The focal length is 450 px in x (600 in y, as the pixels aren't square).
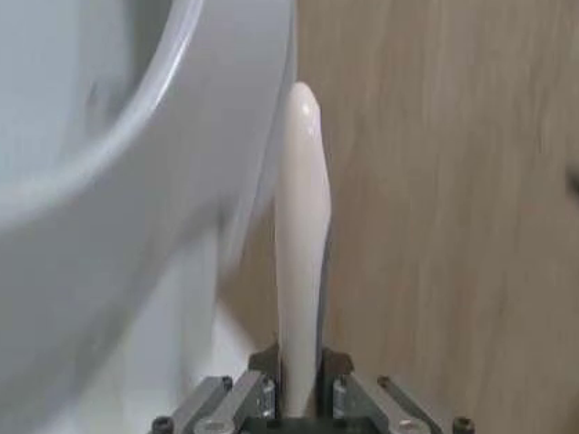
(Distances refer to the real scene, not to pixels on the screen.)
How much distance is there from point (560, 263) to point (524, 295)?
0.045 meters

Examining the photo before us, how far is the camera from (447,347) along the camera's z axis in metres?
0.552

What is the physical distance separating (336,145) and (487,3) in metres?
0.203

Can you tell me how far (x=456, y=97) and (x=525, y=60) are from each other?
0.073 metres

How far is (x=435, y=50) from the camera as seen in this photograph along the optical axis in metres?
0.503

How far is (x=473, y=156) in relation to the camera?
506 mm

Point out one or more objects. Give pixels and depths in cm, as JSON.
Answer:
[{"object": "handle", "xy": [300, 248], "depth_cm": 17.6}]

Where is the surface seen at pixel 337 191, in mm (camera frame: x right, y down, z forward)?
(61, -25, 575)

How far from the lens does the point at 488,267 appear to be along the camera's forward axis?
1.702 ft

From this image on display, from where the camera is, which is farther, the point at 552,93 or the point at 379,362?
the point at 379,362

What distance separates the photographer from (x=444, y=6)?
493 millimetres

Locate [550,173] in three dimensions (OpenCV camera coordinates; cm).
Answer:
(27.9, -3.5, 48.0)

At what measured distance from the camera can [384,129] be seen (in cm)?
53.9

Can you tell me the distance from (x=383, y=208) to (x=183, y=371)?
34.5 cm

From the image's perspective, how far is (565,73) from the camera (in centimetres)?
46.1

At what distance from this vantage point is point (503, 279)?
0.515m
